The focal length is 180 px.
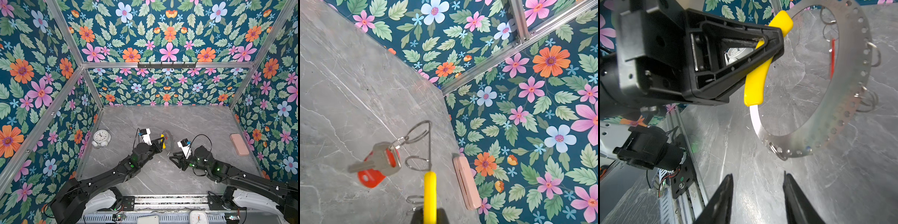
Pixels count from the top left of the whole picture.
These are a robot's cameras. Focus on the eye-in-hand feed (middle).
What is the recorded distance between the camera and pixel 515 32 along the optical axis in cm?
75.5

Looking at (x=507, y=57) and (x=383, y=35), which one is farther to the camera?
(x=507, y=57)

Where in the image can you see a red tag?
(369, 178)

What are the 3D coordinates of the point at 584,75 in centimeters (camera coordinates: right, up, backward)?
(45.4, 11.4, -66.9)

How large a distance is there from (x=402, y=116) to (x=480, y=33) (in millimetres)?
432

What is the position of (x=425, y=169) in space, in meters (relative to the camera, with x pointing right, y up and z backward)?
(-0.066, -0.142, -0.481)

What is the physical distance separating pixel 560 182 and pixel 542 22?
0.550m

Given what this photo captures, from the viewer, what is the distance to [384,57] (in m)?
0.539

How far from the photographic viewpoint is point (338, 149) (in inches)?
11.35

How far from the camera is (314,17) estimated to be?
0.360 m

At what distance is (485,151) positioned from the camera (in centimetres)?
76.6

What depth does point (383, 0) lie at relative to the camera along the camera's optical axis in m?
0.485

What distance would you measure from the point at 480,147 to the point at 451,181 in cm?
24.4

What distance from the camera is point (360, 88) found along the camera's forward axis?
1.286ft

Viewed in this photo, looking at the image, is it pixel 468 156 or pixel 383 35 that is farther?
pixel 468 156

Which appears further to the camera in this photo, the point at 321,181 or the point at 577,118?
the point at 577,118

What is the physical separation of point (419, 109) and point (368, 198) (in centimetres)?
33.0

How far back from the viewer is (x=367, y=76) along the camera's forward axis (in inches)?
17.04
